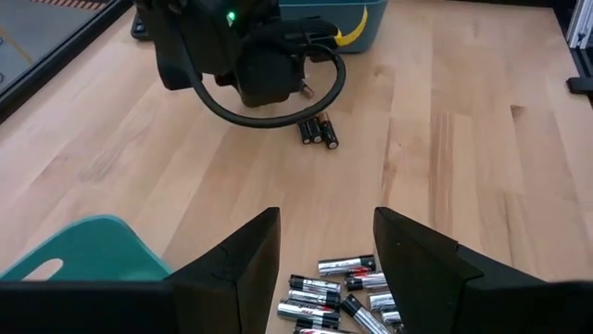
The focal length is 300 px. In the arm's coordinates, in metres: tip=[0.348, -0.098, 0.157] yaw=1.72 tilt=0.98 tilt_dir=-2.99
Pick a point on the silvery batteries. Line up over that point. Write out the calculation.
Silvery batteries: at (335, 299)
Going straight down, the gripper lands at: (314, 310)
Gap right in the picture: about 0.017 m
Gap up in the picture: about 0.008 m
Picture right, in the arm's axes = (cos(yaw), sin(yaw)) = (cos(1.72), sin(1.72)) = (-0.149, 0.989)
Picture up, in the arm's axes = (-sin(yaw), cos(yaw)) = (-0.989, -0.149)
Move = gap right * picture right + gap up * picture up = 0.017 * (-0.149, 0.989) + 0.008 * (-0.989, -0.149) = (-0.010, 0.016) m
New position = tip + move = (0.348, -0.098) + (-0.010, 0.016) = (0.338, -0.082) m
Distance to move = sqrt((-0.010)^2 + 0.016^2) = 0.019 m
Lined up before moving (within 0.02 m)? 0.019 < 0.02, so yes
